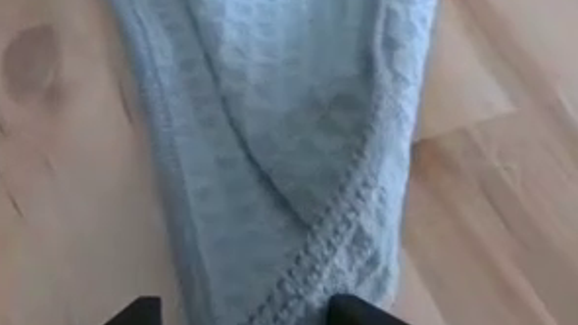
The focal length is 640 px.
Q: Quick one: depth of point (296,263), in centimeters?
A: Approx. 11.5 centimeters
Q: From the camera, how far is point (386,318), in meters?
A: Approx. 0.096 meters
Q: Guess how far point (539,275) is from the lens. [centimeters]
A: Approx. 13.8 centimeters
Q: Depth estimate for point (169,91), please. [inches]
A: Approx. 6.1 inches
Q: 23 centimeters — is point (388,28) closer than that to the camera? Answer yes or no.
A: Yes
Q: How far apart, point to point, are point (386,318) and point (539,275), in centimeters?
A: Approx. 5.6 centimeters
